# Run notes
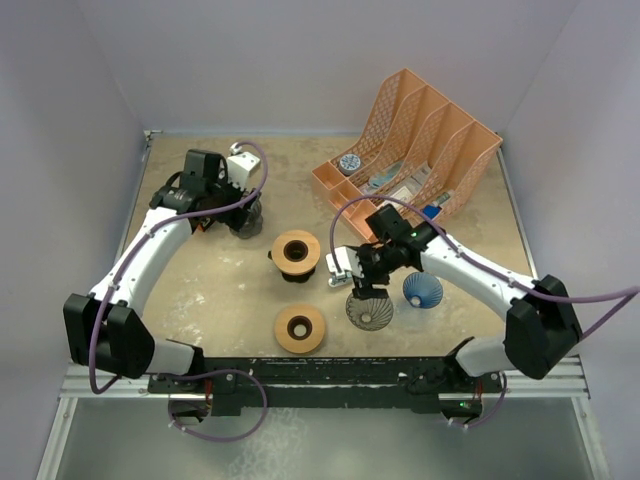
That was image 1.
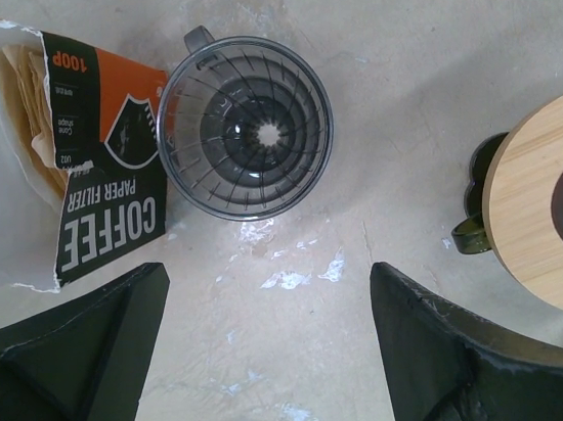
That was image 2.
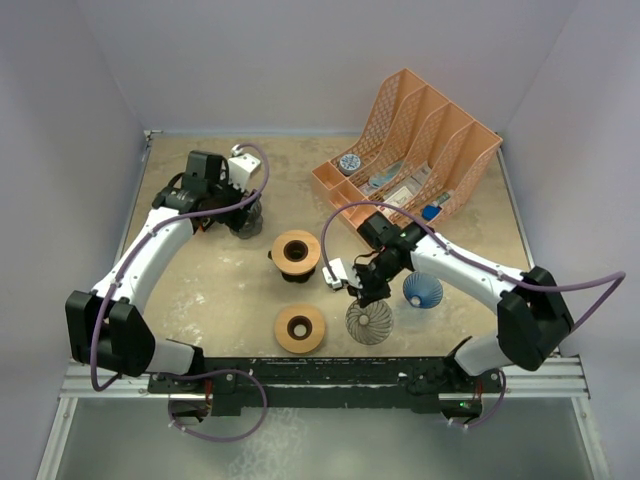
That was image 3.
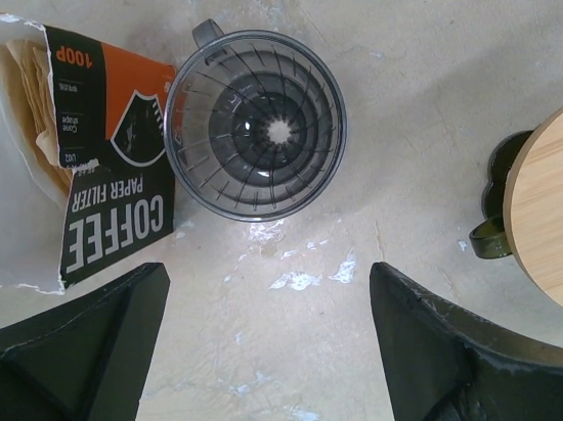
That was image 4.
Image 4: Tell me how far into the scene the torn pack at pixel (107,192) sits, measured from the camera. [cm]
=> 23.7
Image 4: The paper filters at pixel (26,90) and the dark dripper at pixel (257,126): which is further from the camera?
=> dark dripper
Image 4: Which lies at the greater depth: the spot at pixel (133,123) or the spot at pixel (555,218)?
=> spot at pixel (133,123)
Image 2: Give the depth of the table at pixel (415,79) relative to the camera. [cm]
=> 28.6
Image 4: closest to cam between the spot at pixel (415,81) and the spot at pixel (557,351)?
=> spot at pixel (557,351)
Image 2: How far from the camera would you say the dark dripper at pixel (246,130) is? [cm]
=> 30.1
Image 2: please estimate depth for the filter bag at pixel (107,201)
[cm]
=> 25.0
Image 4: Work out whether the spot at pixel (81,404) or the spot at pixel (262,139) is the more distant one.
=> spot at pixel (262,139)
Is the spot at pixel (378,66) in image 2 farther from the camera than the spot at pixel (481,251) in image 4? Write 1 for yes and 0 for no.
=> 1
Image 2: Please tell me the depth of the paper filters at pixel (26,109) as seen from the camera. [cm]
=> 22.1
